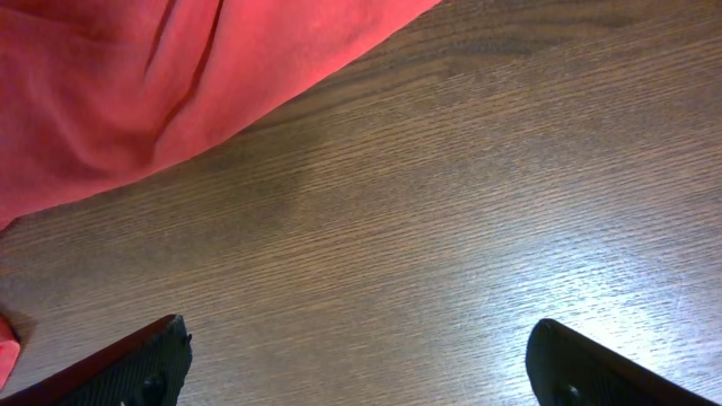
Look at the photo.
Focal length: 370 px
Input: Along the gripper's pointing direction, how far is the fingertip plane from the red cloth at (139, 78)?
[A] 7.8cm
[B] 14.0cm
Output: B
Input: What's the planar correction from the current tool axis to the red cloth at (139, 78)?
[A] right: 12.3cm, down: 5.0cm
[B] left: 12.3cm, up: 5.0cm
[C] left: 12.3cm, down: 5.0cm
[D] right: 12.3cm, up: 5.0cm
Output: B
